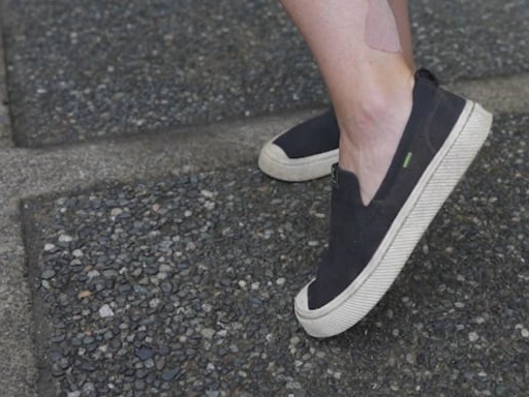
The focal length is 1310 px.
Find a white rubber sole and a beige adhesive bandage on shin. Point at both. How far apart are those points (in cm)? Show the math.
White rubber sole: at (401, 231), depth ≈ 122.5 cm
Beige adhesive bandage on shin: at (380, 19), depth ≈ 122.3 cm
Gap in the image plane ≈ 19.9 cm
Depth gap = 122.5 - 122.3 = 0.2 cm
Distance = √(gap in the image plane² + depth gap²) = √(19.9² + 0.2²) = 19.9 cm
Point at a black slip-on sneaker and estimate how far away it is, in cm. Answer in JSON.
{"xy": [391, 209], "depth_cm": 122.3}
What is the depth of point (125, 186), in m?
1.532
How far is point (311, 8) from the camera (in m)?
1.228
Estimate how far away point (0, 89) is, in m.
1.808
